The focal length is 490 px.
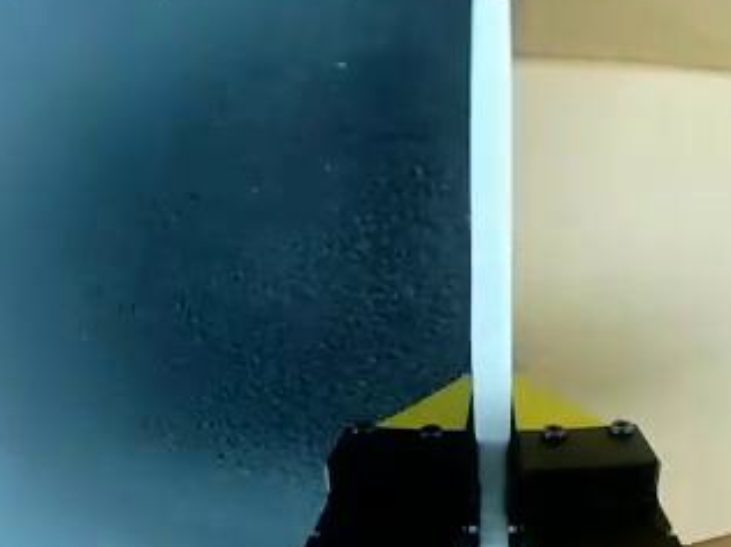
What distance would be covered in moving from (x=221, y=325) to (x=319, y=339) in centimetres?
3.0

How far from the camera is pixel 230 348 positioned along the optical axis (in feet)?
0.44

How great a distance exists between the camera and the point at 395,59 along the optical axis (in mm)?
109

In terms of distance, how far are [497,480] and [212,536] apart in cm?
12.4

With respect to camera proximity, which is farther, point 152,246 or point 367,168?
point 152,246

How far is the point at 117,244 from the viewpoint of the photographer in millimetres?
141

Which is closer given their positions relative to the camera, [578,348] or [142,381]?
[578,348]

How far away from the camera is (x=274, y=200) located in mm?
124

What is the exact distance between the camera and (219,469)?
14.7cm

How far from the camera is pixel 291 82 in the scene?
117mm

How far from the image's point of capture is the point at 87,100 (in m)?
0.14

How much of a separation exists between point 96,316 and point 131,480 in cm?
6.5

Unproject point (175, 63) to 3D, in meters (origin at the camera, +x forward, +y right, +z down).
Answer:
(0.125, -0.058, -0.057)

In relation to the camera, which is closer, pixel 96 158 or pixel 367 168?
pixel 367 168

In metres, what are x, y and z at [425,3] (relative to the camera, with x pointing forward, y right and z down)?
(0.105, 0.012, -0.065)

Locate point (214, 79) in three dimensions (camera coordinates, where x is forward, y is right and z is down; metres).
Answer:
(0.123, -0.044, -0.050)

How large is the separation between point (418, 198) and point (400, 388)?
0.160 ft

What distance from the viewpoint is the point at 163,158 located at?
0.13m

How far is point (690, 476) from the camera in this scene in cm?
12.0

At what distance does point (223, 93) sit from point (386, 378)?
0.283ft
